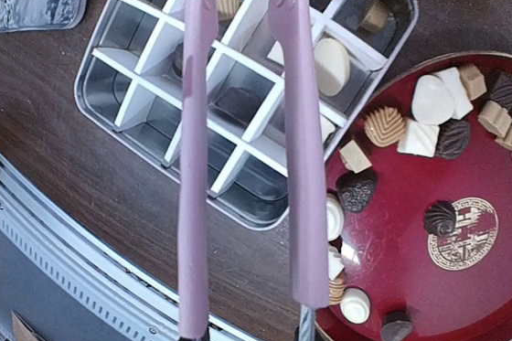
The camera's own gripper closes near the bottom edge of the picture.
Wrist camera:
<question>Do we move right or left to line up with the red tray at (470, 303)?</question>
<answer>right</answer>
<question>Measure the sideways offset of the chocolate at (439, 218) from the jaws. (in centimetres)</question>
<answer>14.9 centimeters to the right</answer>
<question>how far in front of the tool tip is the chocolate at (439, 218), along the approach
(in centimetres)</question>
<answer>11.3 centimeters</answer>
<question>Does the TCP fall short of the red tray at (470, 303) after 6 centimeters along its heading? Write 1 for yes and 0 for no.</question>
<answer>1</answer>
